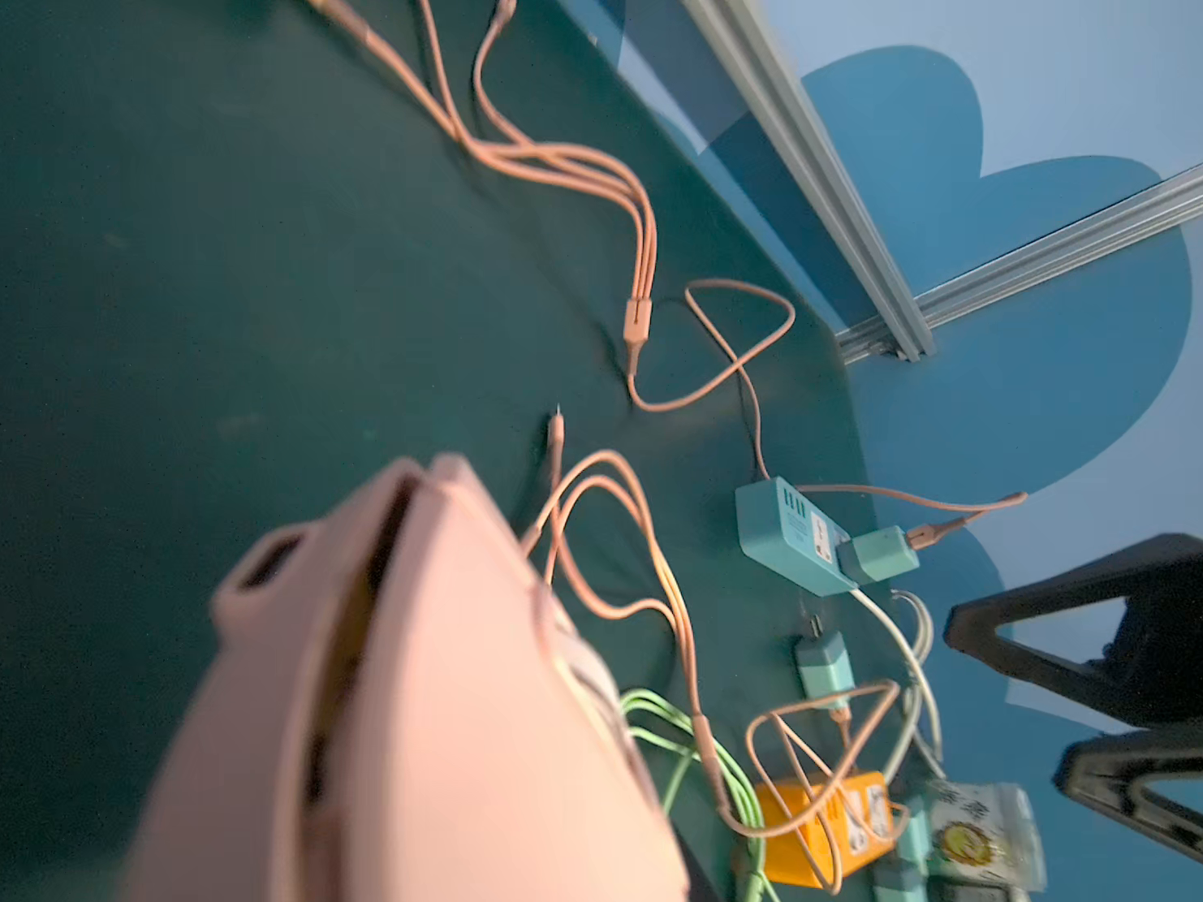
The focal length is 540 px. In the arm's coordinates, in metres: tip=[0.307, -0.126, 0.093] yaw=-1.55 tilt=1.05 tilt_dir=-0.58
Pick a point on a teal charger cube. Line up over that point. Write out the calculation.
Teal charger cube: pixel (792, 539)
Going straight down, the gripper lands at: (525, 838)
Offset right in the image ≈ 0.298 m
Offset up in the image ≈ 0.129 m
Image right, in the arm's axes = (cos(yaw), sin(yaw)) = (cos(-1.55), sin(-1.55)) = (0.021, -1.000)
Image up, in the arm's axes = (-sin(yaw), cos(yaw)) = (1.000, 0.021)
Move = offset right × image right + offset up × image up = 0.298 × (0.021, -1.000) + 0.129 × (1.000, 0.021) = (0.135, -0.295) m
New position = tip + move = (0.307, -0.126) + (0.135, -0.295) = (0.442, -0.421) m
Length of the move = √(0.135² + (-0.295)²) = 0.324 m
Lined up before moving (within 0.02 m)? 0.324 ≥ 0.02, so no
